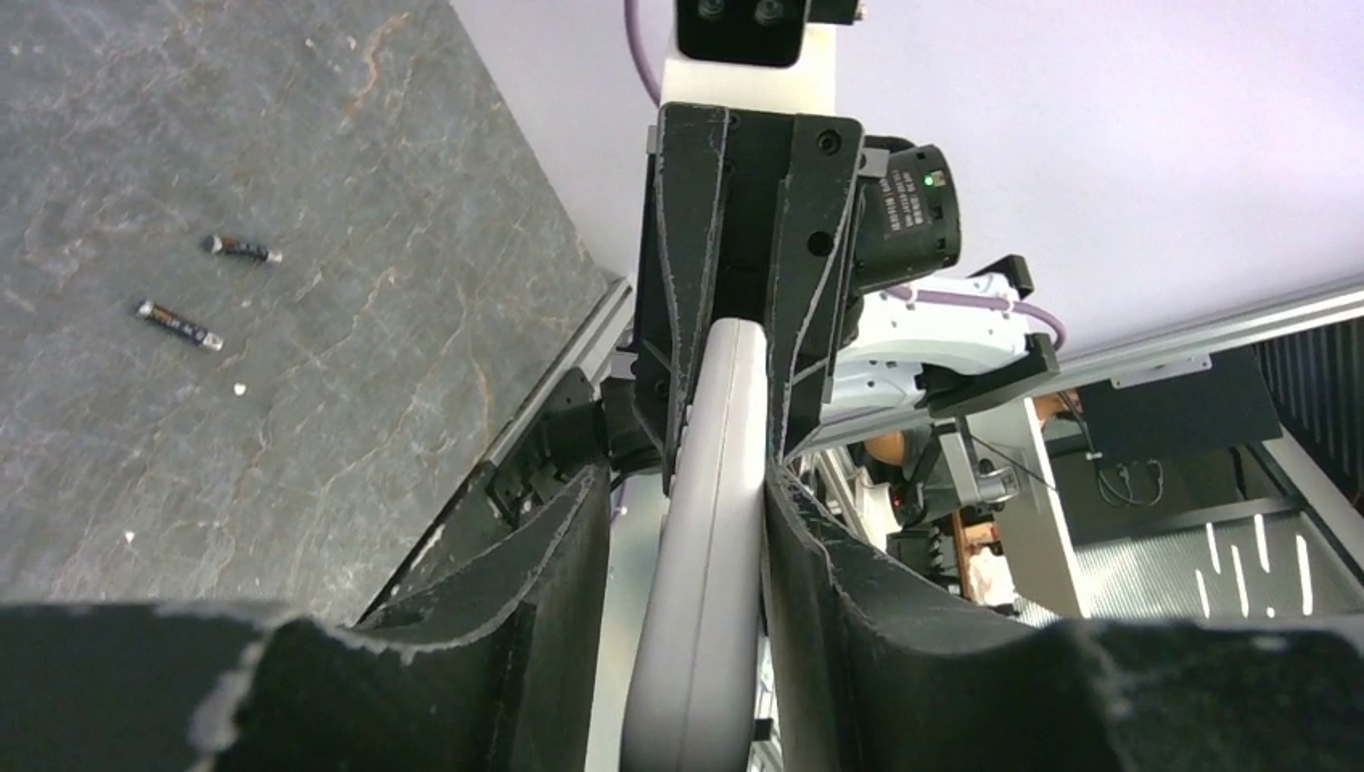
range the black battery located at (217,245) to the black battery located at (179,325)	59 mm
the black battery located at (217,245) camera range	401 mm
